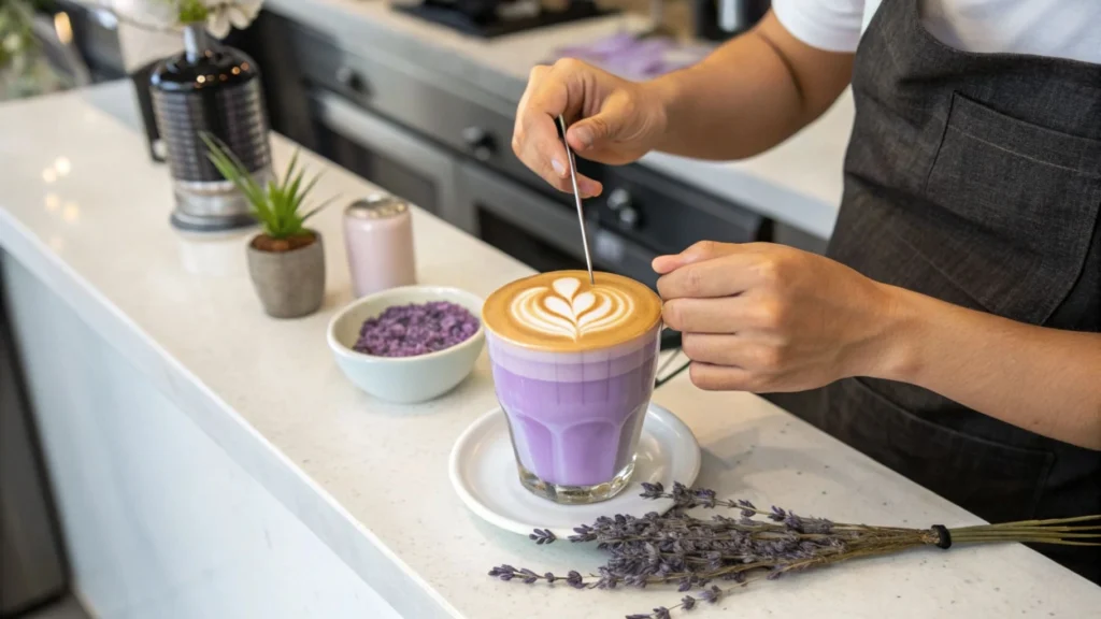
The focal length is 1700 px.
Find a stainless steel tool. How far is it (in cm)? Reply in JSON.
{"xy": [576, 198], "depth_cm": 101.3}
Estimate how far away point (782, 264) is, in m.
0.929
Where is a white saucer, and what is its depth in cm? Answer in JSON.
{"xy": [530, 510], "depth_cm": 99.7}
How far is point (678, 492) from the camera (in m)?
0.992
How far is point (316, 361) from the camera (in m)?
1.188
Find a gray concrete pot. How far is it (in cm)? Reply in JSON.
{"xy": [289, 278], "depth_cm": 122.5}
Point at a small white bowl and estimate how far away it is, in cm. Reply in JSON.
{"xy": [404, 368], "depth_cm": 109.7}
